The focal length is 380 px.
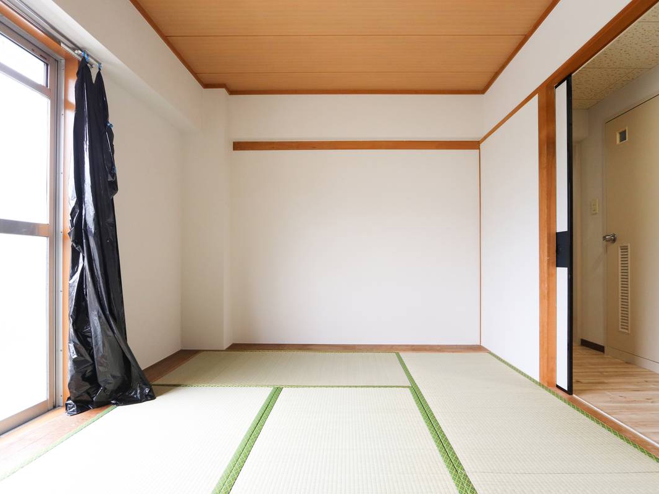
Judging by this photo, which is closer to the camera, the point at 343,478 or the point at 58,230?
the point at 343,478

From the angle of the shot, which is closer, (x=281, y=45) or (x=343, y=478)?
(x=343, y=478)

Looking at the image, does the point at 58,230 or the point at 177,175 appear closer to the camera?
the point at 58,230

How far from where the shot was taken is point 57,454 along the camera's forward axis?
74.3 inches

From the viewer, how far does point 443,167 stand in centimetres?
418

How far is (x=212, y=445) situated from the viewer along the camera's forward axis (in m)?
1.94

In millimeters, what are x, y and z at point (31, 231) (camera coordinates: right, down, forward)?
(-1774, -94, 2317)

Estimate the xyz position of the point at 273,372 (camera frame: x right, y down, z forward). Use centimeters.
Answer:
(-47, 105, 319)

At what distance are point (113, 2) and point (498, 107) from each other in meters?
3.28

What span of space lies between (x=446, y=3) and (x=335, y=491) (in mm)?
3100

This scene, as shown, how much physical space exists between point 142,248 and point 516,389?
3198 mm

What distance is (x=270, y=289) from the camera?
4287 mm

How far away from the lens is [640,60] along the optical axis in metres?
3.12

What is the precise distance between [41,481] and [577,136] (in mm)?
5280

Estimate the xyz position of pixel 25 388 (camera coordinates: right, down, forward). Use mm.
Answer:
(-1815, 849, 2324)

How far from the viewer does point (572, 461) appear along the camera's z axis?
174cm

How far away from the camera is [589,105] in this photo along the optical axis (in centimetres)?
404

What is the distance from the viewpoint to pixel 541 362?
9.20 feet

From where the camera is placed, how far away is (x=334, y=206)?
4254mm

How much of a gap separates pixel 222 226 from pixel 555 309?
3193 millimetres

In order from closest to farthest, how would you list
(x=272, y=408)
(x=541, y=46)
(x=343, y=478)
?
(x=343, y=478) < (x=272, y=408) < (x=541, y=46)

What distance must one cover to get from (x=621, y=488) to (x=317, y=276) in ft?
10.2

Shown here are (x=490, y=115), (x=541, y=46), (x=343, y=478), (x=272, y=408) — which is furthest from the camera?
(x=490, y=115)
